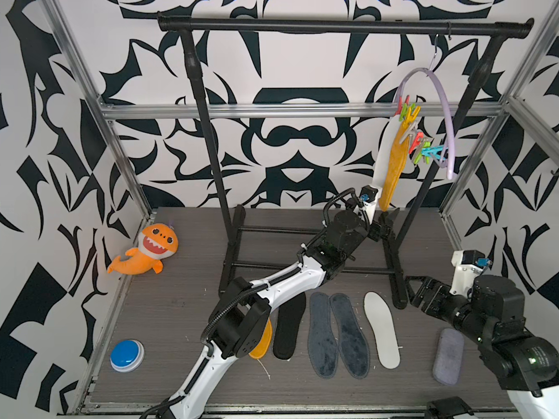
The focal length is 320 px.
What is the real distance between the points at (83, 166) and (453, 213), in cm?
130.9
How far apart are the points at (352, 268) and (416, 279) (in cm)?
49.3
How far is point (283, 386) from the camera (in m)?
0.83
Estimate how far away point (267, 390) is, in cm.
82.9
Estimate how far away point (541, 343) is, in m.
0.46
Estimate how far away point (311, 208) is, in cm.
127.0
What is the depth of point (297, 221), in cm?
122.7
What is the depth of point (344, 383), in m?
0.84
